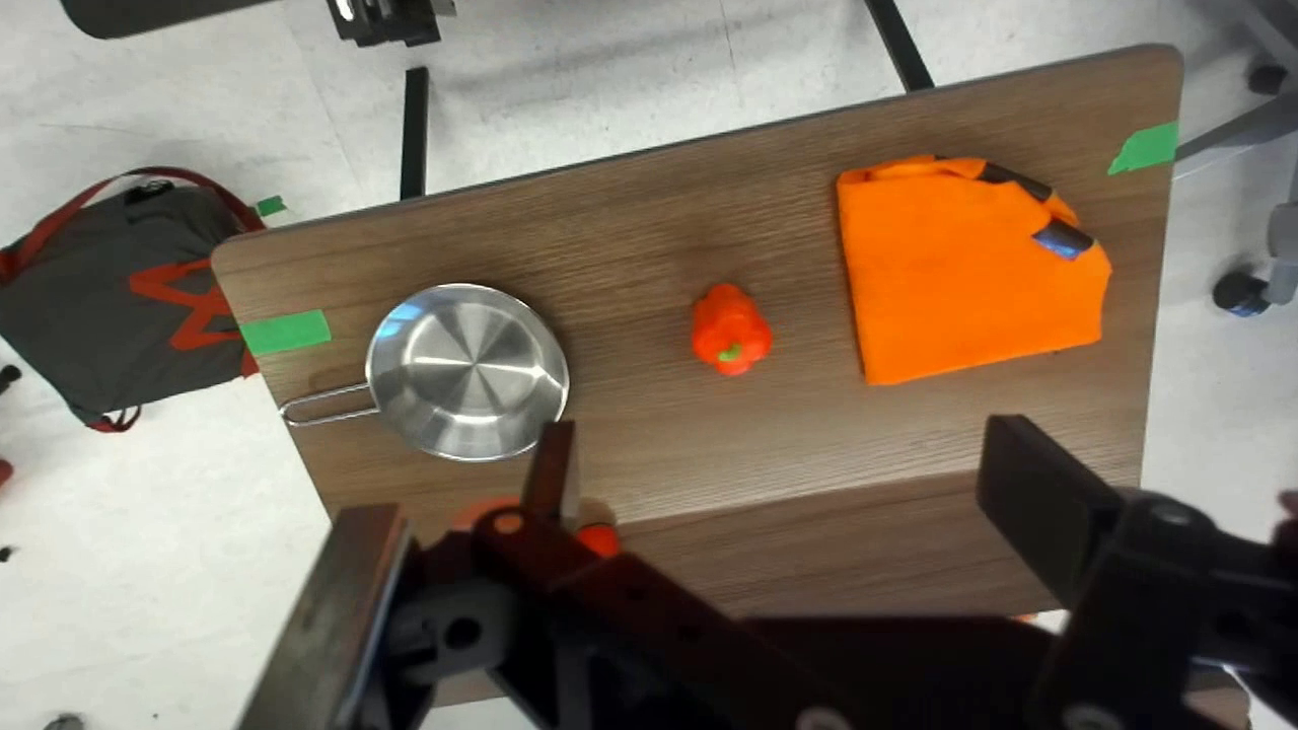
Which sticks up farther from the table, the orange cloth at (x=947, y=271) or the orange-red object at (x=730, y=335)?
The orange-red object
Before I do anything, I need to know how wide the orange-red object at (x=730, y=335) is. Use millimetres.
About 48 mm
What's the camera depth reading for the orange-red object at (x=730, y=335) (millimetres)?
About 465 mm
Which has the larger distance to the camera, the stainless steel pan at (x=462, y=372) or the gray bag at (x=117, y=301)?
The gray bag
